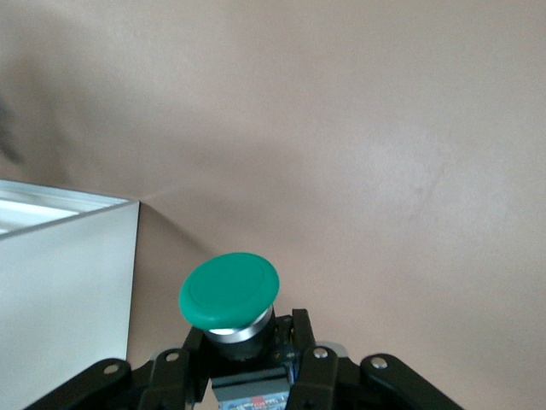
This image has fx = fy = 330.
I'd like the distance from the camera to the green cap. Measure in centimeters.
12.3 cm
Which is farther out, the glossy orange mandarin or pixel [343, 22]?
No glossy orange mandarin in this image
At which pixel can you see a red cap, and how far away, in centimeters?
Not in frame
